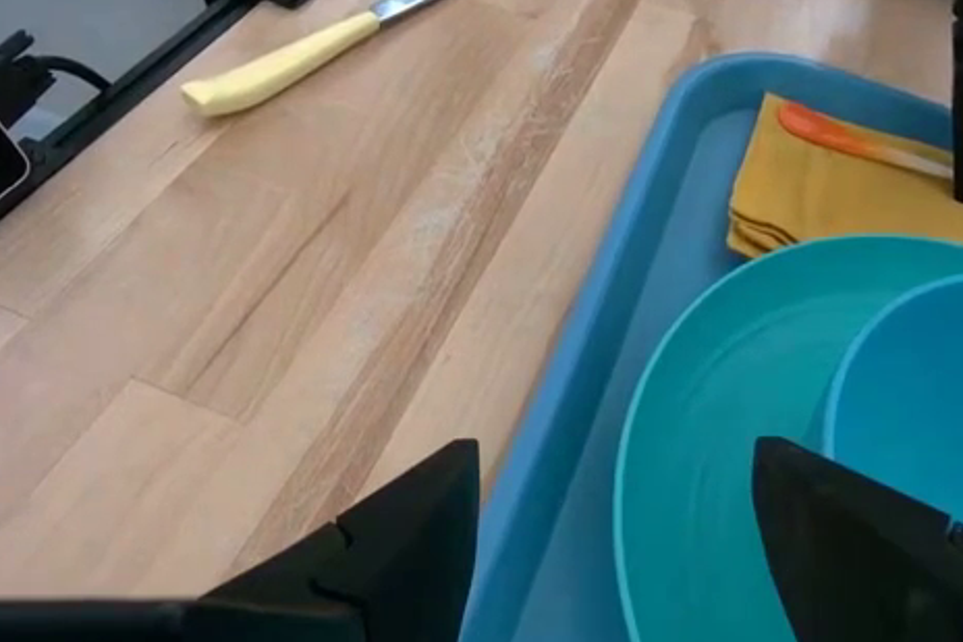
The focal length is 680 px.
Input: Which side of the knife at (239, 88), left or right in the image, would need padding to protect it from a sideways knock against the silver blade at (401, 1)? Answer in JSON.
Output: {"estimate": "right"}
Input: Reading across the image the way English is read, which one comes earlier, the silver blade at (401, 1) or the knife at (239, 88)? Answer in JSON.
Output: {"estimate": "the knife"}
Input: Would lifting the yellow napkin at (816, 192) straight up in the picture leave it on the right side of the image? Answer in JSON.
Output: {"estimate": "yes"}
